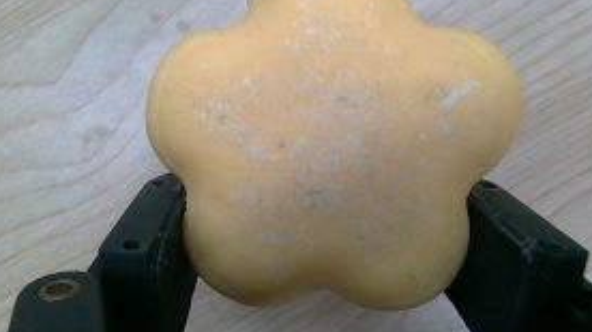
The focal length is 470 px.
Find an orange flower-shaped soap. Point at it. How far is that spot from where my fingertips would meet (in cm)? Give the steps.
Where the fingertips would meet: pixel (312, 207), depth ≈ 11.2 cm
Orange flower-shaped soap: pixel (335, 108), depth ≈ 7.1 cm
Forward = object depth - fingertip depth = 7.1 - 11.2 = -4.1 cm
Right of the fingertips ≈ 0.0 cm
Down from the fingertips ≈ -1.6 cm
Total distance = √(forward² + right² + down²) = √((-4.1)² + 0.0² + (-1.6)²) = 4.4 cm
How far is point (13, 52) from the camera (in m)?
0.138
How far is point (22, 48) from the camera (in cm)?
13.7
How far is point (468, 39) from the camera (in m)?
0.072
